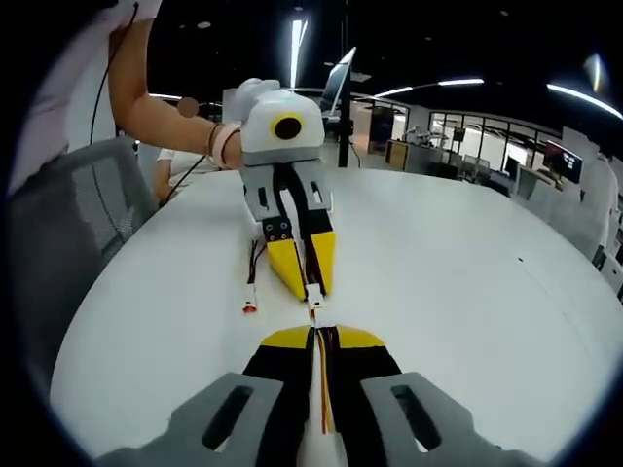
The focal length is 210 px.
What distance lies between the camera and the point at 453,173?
3.922 meters

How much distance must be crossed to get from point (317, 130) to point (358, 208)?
0.191 metres

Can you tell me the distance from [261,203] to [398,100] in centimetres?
670.4

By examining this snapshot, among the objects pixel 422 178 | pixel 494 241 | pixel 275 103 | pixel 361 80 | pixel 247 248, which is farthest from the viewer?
pixel 361 80

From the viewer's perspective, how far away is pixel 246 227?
255 millimetres

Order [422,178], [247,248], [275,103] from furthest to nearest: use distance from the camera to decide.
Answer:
1. [422,178]
2. [247,248]
3. [275,103]

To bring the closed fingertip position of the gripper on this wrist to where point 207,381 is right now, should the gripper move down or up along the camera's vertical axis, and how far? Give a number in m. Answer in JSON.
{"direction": "down", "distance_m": 0.033}

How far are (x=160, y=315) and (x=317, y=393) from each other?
134 mm

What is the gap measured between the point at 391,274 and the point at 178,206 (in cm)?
35.8

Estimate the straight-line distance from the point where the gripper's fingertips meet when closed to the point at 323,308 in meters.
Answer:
0.025

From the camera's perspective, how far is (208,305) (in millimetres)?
141

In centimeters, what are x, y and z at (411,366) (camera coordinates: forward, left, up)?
(10.6, -6.1, -8.6)

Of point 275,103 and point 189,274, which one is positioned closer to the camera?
point 275,103

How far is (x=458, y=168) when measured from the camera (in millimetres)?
4158

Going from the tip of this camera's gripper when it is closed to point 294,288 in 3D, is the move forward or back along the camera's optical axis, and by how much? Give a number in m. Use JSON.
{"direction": "forward", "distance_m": 0.028}

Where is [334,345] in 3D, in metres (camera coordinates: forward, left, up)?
(0.091, -0.008, -0.054)

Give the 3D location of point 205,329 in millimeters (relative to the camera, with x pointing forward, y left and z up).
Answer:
(122, 82, -68)

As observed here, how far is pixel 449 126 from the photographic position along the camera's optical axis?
15.111 feet

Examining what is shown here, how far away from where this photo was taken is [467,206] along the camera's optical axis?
0.406 m

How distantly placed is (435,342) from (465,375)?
1.49 inches

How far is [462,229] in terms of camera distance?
11.49 inches

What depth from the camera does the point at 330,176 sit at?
1.642 ft

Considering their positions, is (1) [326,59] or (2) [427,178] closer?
(2) [427,178]

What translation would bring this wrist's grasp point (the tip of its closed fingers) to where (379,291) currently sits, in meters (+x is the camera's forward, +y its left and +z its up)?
(0.042, -0.041, 0.007)

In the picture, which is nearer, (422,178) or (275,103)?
(275,103)

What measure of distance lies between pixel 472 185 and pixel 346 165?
561 millimetres

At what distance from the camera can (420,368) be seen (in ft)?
0.340
